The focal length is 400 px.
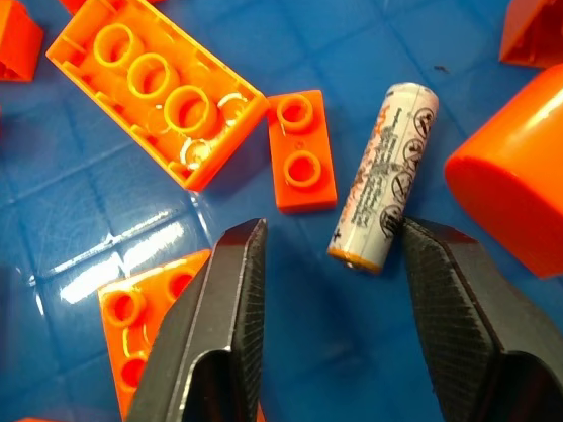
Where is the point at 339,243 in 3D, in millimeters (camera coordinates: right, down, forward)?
(15, 8, 102)

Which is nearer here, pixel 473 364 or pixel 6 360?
pixel 473 364

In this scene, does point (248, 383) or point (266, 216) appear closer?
point (248, 383)

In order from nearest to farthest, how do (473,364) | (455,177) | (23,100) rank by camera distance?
1. (473,364)
2. (455,177)
3. (23,100)

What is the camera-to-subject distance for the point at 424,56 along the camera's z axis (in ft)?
0.399

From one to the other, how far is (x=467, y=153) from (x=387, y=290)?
41 mm

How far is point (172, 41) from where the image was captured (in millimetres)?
116

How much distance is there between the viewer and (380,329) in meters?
0.105

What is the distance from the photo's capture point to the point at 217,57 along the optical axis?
130mm

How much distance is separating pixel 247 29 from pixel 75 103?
63 millimetres

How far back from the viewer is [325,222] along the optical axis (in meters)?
0.114

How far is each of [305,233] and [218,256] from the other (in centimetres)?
4.1

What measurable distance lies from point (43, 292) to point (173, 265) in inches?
1.84

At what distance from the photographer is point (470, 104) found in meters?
0.117

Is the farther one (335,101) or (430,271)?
(335,101)

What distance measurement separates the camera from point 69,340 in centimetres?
11.6

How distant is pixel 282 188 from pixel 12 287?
3.53 inches

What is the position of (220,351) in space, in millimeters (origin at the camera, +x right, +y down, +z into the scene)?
(-9, 21, 60)

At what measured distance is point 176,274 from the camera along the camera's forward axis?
10.5cm

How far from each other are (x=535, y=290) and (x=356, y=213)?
0.049 m

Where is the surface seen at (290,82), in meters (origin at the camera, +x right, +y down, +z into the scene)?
(0.003, -0.041, 0.125)

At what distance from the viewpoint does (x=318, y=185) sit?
0.354 ft

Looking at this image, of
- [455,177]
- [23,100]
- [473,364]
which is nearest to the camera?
[473,364]
